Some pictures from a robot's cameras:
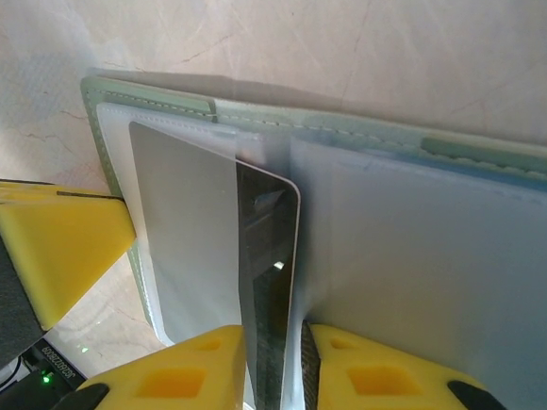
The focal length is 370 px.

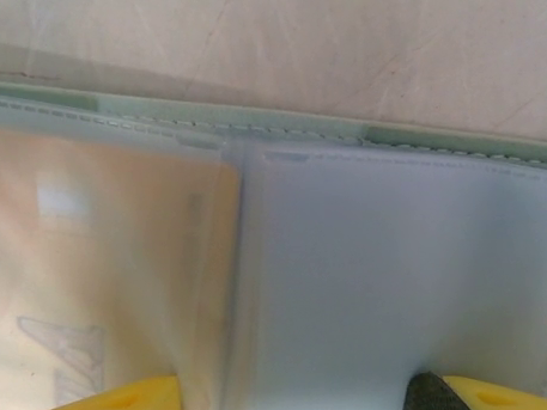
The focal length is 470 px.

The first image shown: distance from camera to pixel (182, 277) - 5 inches.
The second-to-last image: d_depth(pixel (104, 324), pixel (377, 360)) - 5 inches.
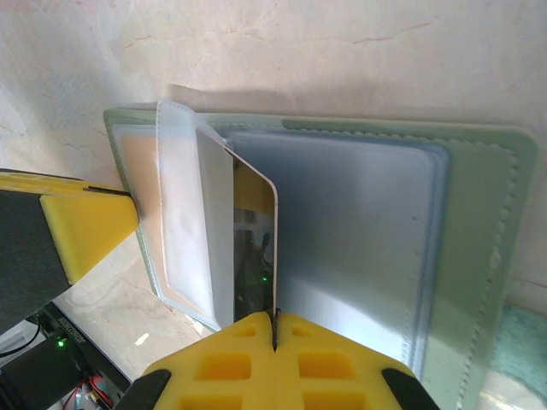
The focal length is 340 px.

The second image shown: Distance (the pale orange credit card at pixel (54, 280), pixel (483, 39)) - 3 inches.
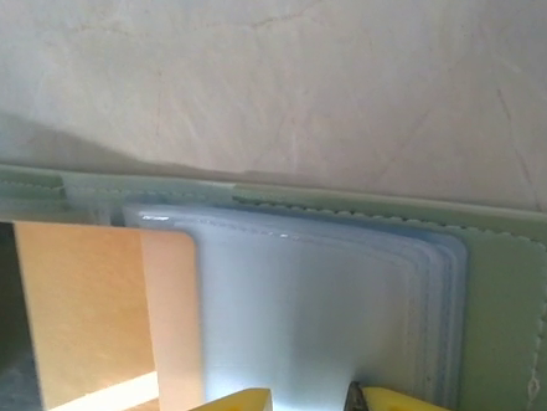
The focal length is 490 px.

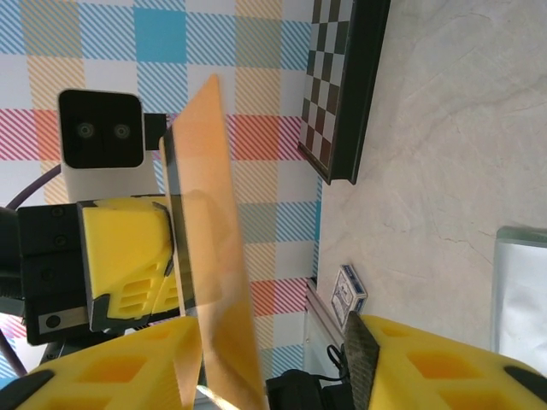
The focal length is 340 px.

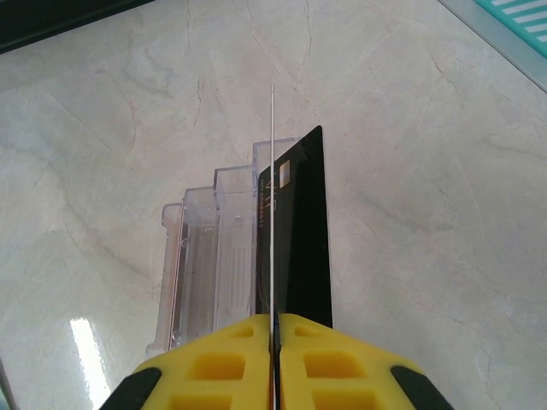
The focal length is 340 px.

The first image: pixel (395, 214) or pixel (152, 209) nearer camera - Pixel (395, 214).
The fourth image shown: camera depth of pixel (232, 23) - 3 inches.
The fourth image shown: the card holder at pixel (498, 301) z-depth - 3 inches.
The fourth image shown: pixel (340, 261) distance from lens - 3 inches.
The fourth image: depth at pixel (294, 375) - 4 inches.
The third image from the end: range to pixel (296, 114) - 3 inches.
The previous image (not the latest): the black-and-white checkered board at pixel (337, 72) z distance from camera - 18 inches.
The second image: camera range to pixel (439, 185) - 3 inches.
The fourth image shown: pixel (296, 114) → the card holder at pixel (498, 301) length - 2 inches.
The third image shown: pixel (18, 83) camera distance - 8 inches.
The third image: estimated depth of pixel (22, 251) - 5 inches.
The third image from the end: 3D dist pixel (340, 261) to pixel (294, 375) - 1 inch.
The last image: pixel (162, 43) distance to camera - 12 inches.
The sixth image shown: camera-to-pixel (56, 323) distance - 9 inches.
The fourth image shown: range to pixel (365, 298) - 3 inches.
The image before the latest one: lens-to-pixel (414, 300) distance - 15 inches.
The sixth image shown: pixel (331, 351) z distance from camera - 3 inches.
